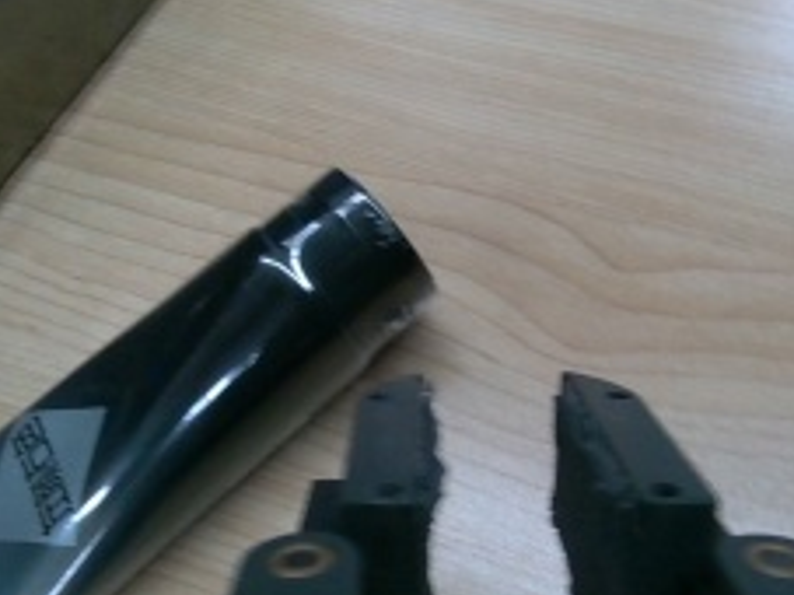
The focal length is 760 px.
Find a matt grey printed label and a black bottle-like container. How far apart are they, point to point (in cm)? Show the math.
Matt grey printed label: at (36, 498), depth ~ 15.9 cm
Black bottle-like container: at (1, 558), depth ~ 15.8 cm
Gap across the image ~ 1.4 cm
Depth gap = 15.9 - 15.8 = 0.1 cm
Distance = sqrt(gap across the image**2 + depth gap**2) = sqrt(1.4**2 + 0.1**2) = 1.4 cm
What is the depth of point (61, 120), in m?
0.246
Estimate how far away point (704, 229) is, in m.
0.188
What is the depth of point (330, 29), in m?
0.247
